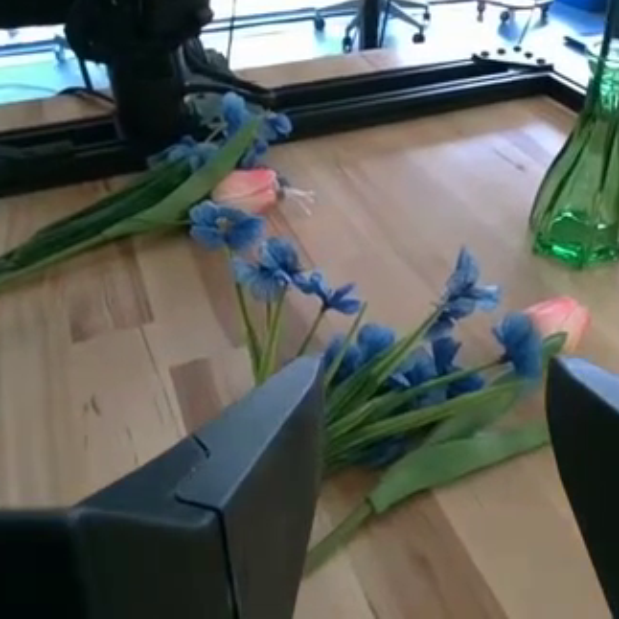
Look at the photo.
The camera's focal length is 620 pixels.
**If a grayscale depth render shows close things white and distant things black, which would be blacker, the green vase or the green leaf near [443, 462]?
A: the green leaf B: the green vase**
B

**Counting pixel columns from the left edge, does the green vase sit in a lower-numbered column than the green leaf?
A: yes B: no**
B

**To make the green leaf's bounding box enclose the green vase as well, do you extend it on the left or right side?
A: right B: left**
A

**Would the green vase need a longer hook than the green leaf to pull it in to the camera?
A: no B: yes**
B

